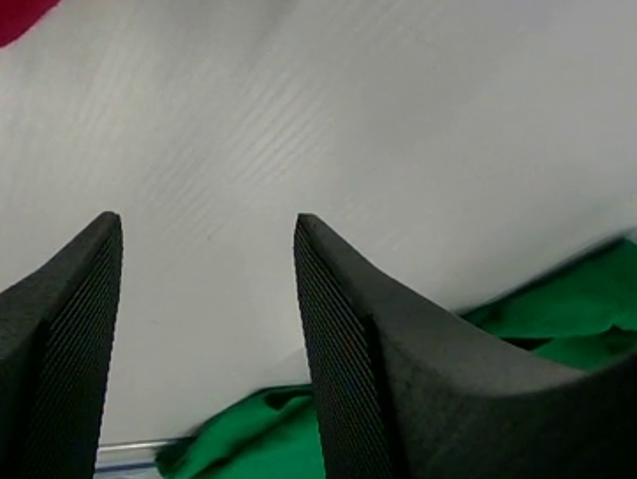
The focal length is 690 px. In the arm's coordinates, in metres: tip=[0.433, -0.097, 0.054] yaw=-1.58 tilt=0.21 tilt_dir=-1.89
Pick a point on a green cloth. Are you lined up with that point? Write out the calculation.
Green cloth: pixel (616, 303)
Going straight down, the gripper lands at: (173, 84)
Offset right in the image ≈ 0.202 m
Offset up in the image ≈ -0.178 m
Image right, in the arm's axes = (cos(yaw), sin(yaw)) = (cos(-1.58), sin(-1.58)) = (-0.009, -1.000)
Image up, in the arm's axes = (-sin(yaw), cos(yaw)) = (1.000, -0.009)
Move = offset right * image right + offset up * image up = 0.202 * (-0.009, -1.000) + (-0.178) * (1.000, -0.009) = (-0.180, -0.200) m
New position = tip + move = (0.433, -0.097) + (-0.180, -0.200) = (0.253, -0.297) m
Length of the move = sqrt((-0.180)^2 + (-0.200)^2) = 0.269 m
Lined up (within 0.02 m)? 0.269 >= 0.02, so no
